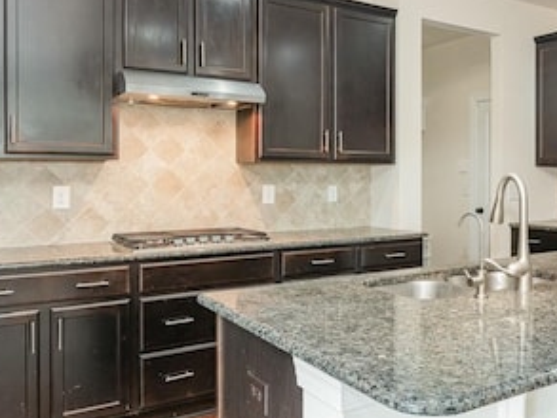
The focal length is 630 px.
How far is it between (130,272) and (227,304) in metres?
1.51

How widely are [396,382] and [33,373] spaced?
2427 millimetres

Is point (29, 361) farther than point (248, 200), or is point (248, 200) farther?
point (248, 200)

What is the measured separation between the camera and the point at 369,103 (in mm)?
4189

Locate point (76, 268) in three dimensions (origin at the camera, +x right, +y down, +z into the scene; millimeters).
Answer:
(-914, 275, 3184)

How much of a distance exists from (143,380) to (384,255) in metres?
1.57

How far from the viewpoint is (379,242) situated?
12.9 ft

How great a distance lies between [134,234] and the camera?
12.5 feet

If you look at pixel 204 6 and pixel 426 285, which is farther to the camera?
pixel 204 6

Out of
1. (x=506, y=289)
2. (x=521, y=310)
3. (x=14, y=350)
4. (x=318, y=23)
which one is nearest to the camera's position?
(x=521, y=310)

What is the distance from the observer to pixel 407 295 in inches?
85.5

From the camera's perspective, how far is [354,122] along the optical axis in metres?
4.15

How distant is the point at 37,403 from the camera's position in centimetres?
315

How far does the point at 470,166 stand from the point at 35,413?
178 inches

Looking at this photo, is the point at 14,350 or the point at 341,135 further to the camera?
the point at 341,135

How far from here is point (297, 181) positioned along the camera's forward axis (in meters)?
4.38

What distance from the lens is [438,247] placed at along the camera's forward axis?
6620mm

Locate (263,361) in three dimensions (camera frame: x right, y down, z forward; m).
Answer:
(-0.03, 0.43, 1.81)

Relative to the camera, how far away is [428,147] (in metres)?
6.85

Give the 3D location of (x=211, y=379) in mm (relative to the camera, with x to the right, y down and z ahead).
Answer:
(-329, 898, 3490)

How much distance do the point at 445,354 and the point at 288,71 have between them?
9.48 ft

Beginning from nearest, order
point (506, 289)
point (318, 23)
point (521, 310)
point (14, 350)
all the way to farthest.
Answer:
point (521, 310), point (506, 289), point (14, 350), point (318, 23)

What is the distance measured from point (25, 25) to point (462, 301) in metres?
2.54
